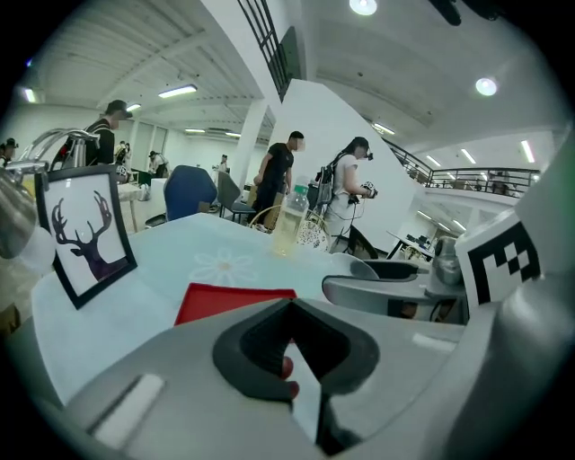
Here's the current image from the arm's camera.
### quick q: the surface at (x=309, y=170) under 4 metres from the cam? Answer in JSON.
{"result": true}

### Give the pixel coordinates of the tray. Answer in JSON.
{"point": [228, 299]}

